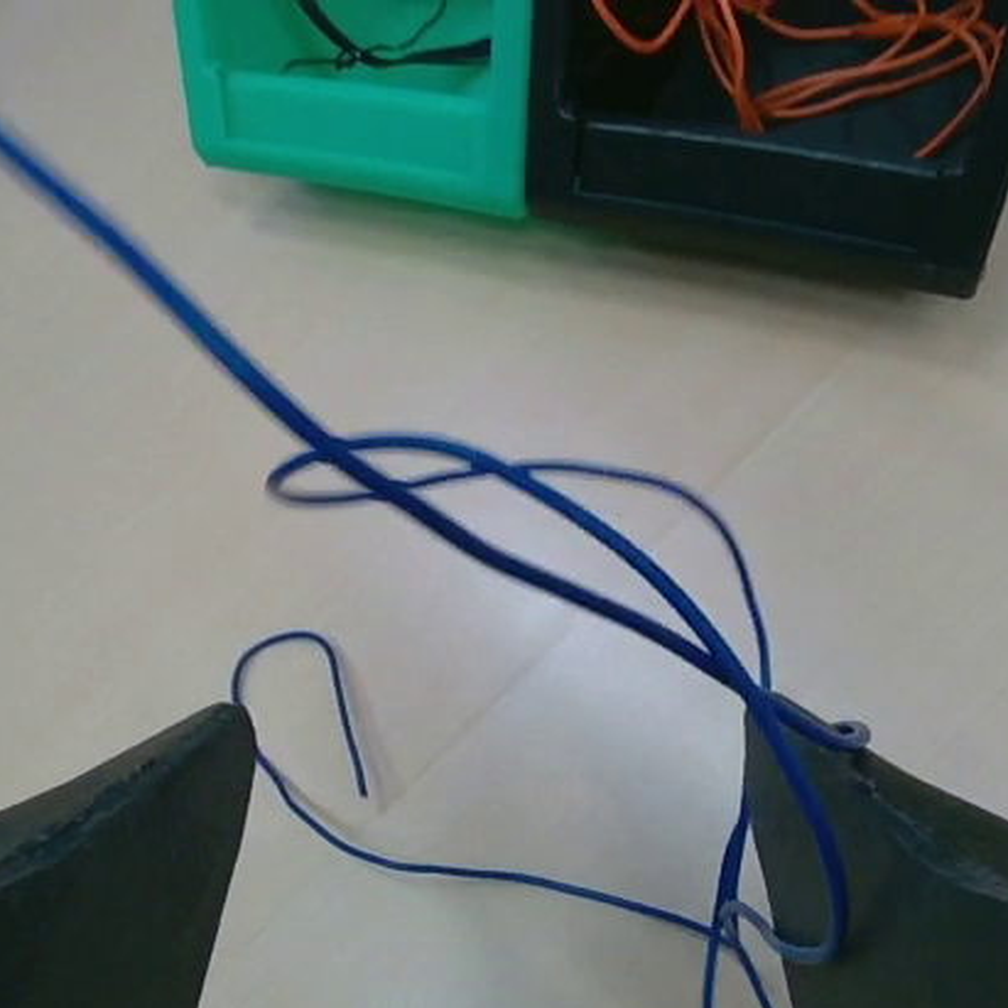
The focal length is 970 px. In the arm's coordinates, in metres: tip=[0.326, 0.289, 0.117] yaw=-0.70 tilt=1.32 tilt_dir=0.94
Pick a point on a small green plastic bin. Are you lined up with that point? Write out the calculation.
Small green plastic bin: pixel (418, 133)
Spot straight below the gripper: (608, 833)
Error right in the image ≈ -0.035 m
Error up in the image ≈ 0.186 m
Image right, in the arm's axes = (cos(yaw), sin(yaw)) = (cos(-0.70), sin(-0.70)) = (0.765, -0.644)
Image up, in the arm's axes = (-sin(yaw), cos(yaw)) = (0.644, 0.765)
Move = error right × image right + error up × image up = -0.035 × (0.765, -0.644) + 0.186 × (0.644, 0.765) = (0.093, 0.165) m
Target = tip + move = (0.326, 0.289) + (0.093, 0.165) = (0.419, 0.454) m
Distance to move = √(0.093² + 0.165²) = 0.189 m
Lined up (within 0.02 m)? 0.189 ≥ 0.02, so no
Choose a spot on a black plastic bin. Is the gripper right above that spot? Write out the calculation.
Black plastic bin: pixel (641, 153)
Spot straight below the gripper: (608, 833)
Error right in the image ≈ 0.026 m
Error up in the image ≈ 0.160 m
Image right, in the arm's axes = (cos(yaw), sin(yaw)) = (cos(-0.70), sin(-0.70)) = (0.765, -0.644)
Image up, in the arm's axes = (-sin(yaw), cos(yaw)) = (0.644, 0.765)
Move = error right × image right + error up × image up = 0.026 × (0.765, -0.644) + 0.160 × (0.644, 0.765) = (0.123, 0.106) m
Target = tip + move = (0.326, 0.289) + (0.123, 0.106) = (0.449, 0.395) m
Distance to move = √(0.123² + 0.106²) = 0.162 m
Lined up (within 0.02 m)? 0.162 ≥ 0.02, so no
